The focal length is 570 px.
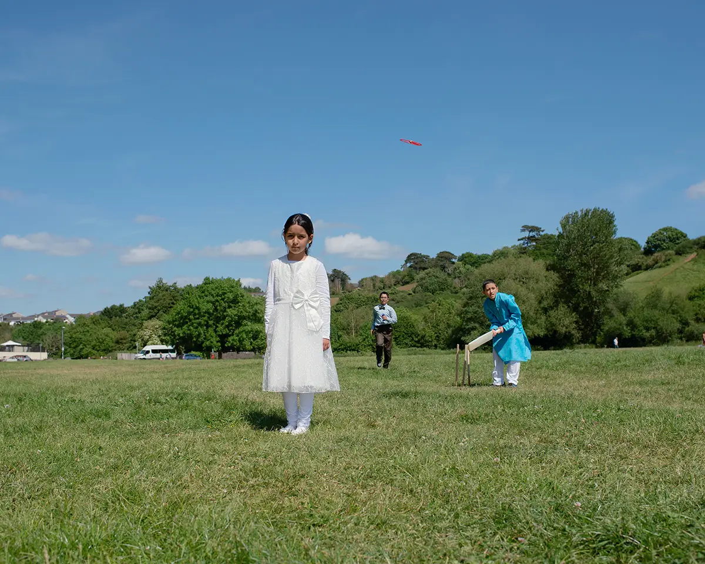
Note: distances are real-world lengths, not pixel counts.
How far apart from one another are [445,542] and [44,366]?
2608 centimetres

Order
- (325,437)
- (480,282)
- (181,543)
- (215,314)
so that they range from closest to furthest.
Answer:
(181,543) < (325,437) < (480,282) < (215,314)

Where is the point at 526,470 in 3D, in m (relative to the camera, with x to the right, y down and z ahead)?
(1.25, 1.36, 4.12)

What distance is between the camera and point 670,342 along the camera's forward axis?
5978cm

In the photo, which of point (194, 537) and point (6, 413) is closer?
point (194, 537)

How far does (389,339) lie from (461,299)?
2008 inches

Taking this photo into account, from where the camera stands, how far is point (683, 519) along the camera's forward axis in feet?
9.96

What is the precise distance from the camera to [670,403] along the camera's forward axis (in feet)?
27.0

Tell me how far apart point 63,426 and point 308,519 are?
4.36 meters

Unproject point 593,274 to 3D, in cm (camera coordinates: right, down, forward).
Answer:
(2655, -81, 6291)

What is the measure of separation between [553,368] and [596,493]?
37.9ft

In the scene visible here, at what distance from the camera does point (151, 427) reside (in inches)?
255

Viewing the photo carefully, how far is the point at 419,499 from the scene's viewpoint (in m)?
3.66

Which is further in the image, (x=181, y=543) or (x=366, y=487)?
(x=366, y=487)

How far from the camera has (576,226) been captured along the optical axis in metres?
64.0

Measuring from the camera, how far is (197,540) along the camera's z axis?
2.99 metres

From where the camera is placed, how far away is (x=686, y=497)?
342 centimetres

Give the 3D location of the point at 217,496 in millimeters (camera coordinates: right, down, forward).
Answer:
(-896, 1423, 3787)

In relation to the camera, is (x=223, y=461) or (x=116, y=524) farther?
(x=223, y=461)

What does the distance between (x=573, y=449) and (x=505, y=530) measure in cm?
215

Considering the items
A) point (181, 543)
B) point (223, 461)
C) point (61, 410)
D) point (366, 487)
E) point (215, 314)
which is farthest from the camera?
point (215, 314)

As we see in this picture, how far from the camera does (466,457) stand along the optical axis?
15.0ft

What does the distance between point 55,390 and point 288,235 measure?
22.8 ft
